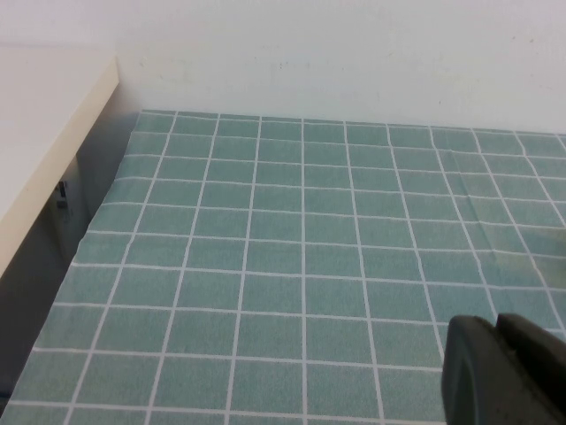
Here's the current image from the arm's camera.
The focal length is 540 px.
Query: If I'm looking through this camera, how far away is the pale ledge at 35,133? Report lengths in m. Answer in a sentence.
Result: The camera sees the pale ledge at 35,133 at a depth of 0.452 meters.
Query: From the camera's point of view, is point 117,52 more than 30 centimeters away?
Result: Yes.
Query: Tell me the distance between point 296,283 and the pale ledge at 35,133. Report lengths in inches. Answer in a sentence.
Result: The straight-line distance between point 296,283 and the pale ledge at 35,133 is 9.9 inches.
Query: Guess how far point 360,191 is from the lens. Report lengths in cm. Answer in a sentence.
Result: From the viewpoint of this photo, point 360,191 is 51.1 centimeters away.
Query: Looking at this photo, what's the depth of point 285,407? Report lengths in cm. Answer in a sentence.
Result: Point 285,407 appears at a camera distance of 33.2 centimeters.
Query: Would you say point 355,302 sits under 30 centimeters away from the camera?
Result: No.
